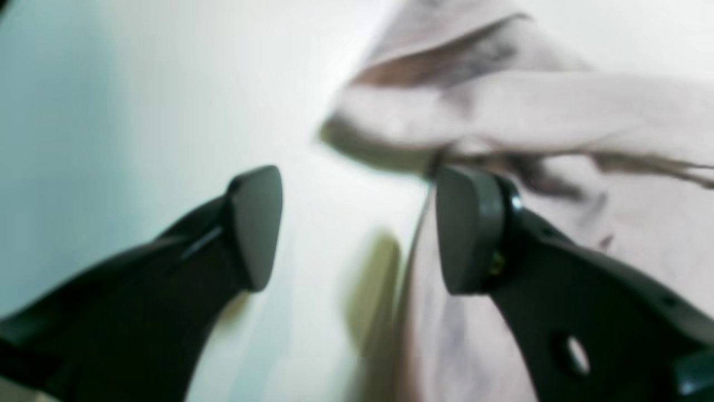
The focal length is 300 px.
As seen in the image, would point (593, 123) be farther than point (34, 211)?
Yes

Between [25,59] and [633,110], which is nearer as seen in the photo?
[25,59]

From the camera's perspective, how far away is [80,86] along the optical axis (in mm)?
126

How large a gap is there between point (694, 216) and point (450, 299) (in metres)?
0.17

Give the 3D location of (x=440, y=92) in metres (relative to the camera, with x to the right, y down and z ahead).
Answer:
(0.041, -0.059, 0.159)

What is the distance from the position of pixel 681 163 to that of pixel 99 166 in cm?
31.3

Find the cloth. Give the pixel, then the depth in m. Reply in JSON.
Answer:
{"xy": [530, 112], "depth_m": 0.165}

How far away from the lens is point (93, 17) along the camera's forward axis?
5.08 inches

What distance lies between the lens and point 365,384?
0.14 m

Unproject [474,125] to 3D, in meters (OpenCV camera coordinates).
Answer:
(0.057, -0.040, 0.155)

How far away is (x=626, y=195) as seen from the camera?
179mm

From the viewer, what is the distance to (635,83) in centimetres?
18.2

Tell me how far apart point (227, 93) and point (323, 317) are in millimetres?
111

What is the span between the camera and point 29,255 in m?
0.12

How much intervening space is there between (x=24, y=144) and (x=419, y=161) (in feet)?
0.56

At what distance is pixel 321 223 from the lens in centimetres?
14.2

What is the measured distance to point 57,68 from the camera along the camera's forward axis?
12.5cm
